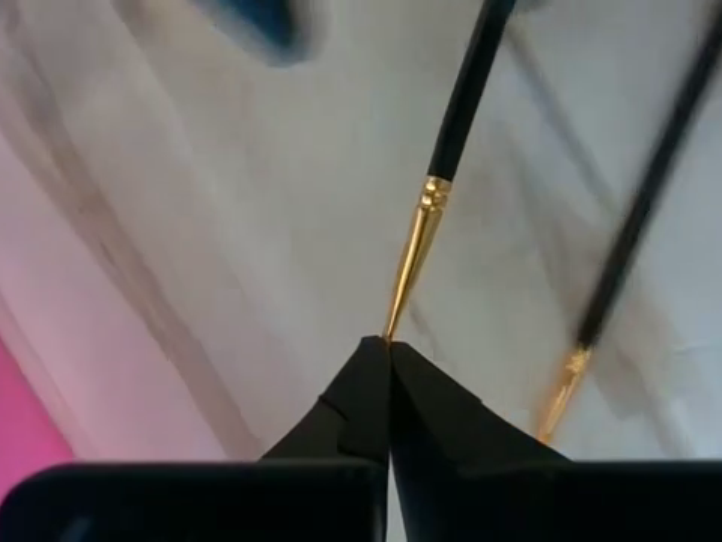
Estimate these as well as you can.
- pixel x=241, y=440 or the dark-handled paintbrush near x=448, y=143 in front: dark-handled paintbrush near x=448, y=143
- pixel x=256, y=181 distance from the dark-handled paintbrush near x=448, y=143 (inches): 2
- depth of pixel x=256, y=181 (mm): 147
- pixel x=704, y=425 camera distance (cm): 13
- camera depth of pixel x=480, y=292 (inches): 5
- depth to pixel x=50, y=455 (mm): 173
